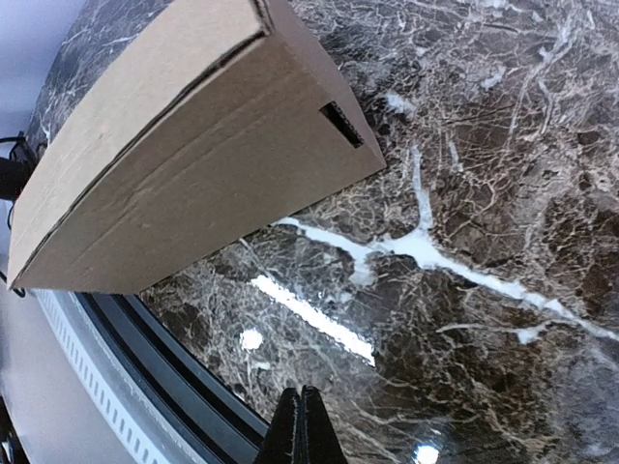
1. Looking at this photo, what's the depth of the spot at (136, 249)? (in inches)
5.5 inches
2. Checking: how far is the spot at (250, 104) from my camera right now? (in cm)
7.8 centimeters
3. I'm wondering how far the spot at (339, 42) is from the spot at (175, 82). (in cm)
12.2 centimeters
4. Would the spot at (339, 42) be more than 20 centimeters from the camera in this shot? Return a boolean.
False
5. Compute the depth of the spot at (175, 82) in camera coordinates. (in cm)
7.0 centimeters
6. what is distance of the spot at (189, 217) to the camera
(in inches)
5.0 inches
